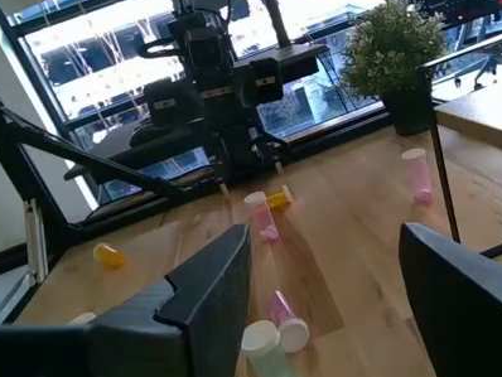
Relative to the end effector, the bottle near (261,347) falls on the left.
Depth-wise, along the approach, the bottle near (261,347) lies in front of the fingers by 114 mm.
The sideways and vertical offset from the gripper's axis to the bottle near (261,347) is 32 mm left and 148 mm down.
